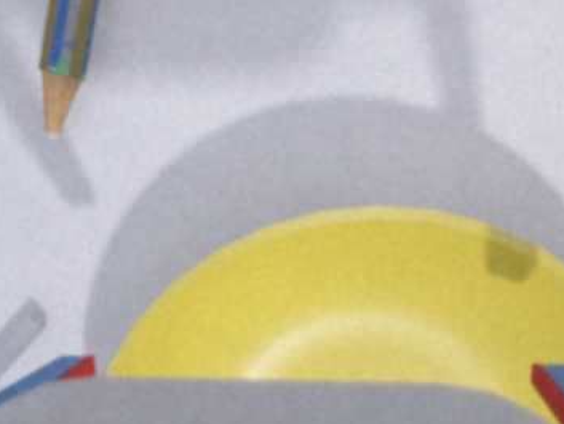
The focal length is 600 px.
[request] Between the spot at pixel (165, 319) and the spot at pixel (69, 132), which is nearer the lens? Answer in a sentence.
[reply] That would be the spot at pixel (165, 319).
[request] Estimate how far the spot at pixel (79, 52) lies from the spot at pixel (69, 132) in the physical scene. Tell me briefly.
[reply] Estimated: 0.9 inches.
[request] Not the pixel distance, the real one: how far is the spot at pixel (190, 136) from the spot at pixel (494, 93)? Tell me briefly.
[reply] Somewhere around 3.4 inches.
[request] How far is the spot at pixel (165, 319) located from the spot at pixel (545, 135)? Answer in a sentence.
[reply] The distance is about 4.6 inches.
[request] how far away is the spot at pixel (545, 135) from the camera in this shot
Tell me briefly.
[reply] Approximately 6.5 inches.
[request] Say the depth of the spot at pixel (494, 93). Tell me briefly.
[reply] Approximately 6.5 inches.
